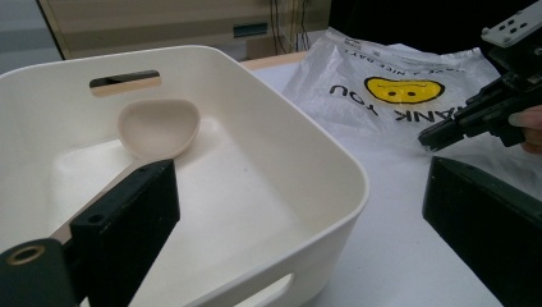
Is point [496, 234] less than 10 centimetres out from the lens? Write 1 for yes and 0 for no.
Answer: 1
So how far away from us is the cream bin at [307, 192] in this picture? Reply in plain English.
Answer: It's about 21.9 centimetres away.
what is distance between the cream bin at [307, 192] and point [42, 214]
Reply in plain English.
Answer: I'd say 21.7 centimetres.
Does the gap between the lens and point [312, 41] exceed 89 centimetres? Write 1 for yes and 0 for no.
Answer: 1
What's the distance from my viewpoint to point [42, 214]? Reply in plain English.
Answer: About 22.6 centimetres from the camera.
For this image, determine the depth of point [387, 198]. Reply in plain English.
Answer: It's 26.8 centimetres away.
